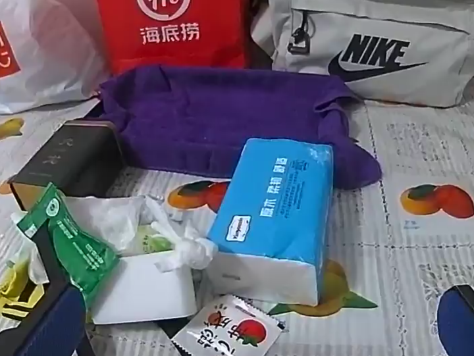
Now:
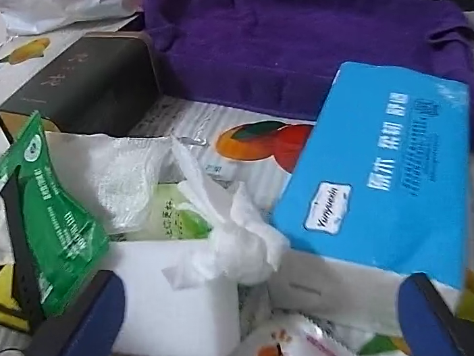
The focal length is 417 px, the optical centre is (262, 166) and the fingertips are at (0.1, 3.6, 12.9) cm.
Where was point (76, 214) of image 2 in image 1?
[94, 244]
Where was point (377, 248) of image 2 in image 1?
[266, 247]
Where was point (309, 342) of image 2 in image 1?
[237, 308]
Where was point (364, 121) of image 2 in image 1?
[259, 178]
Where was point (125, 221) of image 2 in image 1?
[122, 247]
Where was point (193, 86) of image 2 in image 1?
[146, 158]
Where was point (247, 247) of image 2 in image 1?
[196, 249]
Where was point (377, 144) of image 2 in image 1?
[266, 191]
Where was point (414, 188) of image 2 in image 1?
[287, 213]
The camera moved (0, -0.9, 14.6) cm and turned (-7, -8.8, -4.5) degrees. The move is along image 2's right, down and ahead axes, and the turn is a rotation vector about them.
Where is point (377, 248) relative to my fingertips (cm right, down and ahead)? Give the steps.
Match in image 1: (266, 247)
Lens distortion: too large to triangulate
Estimated depth: about 16.0 cm
Right of the camera: about 4.6 cm
Down from the camera: about 3.3 cm
Offset = (right, down, depth) - fingertips = (4.6, 3.3, 16.0) - (0.1, 3.6, 12.9) = (4.5, -0.3, 3.1) cm
Between the fingers? no
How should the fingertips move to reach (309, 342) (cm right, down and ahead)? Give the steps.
Match in image 1: (237, 308)
Lens distortion: large, but it mostly cancels out here
Corrected for the turn = (237, 308) rotated by (7, 8.8, 4.5) degrees = (292, 253)
Parallax in y = 253 - 342 = -89 px
Pixels from centre = 253 - 166 = 87 px
Depth = (focal length * move down - pixels from centre * move ahead) / parallax = (417 * (-0.9) - 87 * 14.6) / (-89) = (-375.3 - 1270.2) / (-89) = -1645.5 / (-89) = 18.5 cm
Right of the camera: about 2.2 cm
Down from the camera: about 8.3 cm
Offset = (right, down, depth) - fingertips = (2.2, 8.3, 18.5) - (0.1, 3.6, 12.9) = (2.1, 4.7, 5.6) cm
Between the fingers? no
